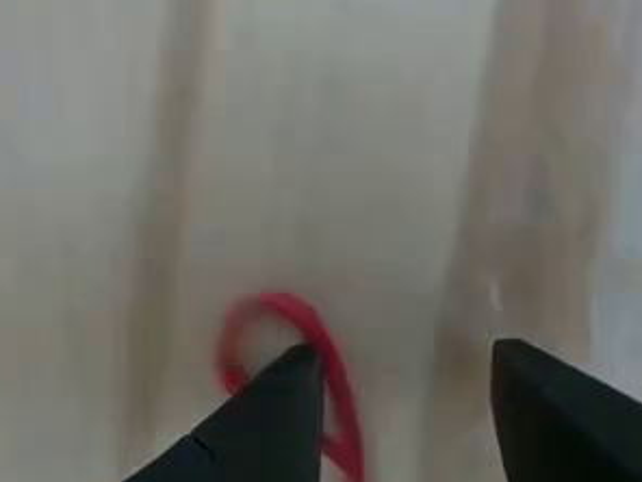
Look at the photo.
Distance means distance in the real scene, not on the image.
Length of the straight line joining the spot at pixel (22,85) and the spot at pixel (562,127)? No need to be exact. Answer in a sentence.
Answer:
The direct distance between the spot at pixel (22,85) and the spot at pixel (562,127) works out to 3 in.
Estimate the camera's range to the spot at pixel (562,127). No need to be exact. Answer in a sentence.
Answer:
From the lens, the spot at pixel (562,127) is about 4 in away.
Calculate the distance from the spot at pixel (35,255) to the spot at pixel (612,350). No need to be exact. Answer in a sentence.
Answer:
The direct distance between the spot at pixel (35,255) and the spot at pixel (612,350) works out to 4 in.
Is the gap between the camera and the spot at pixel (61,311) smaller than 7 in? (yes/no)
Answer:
Yes.
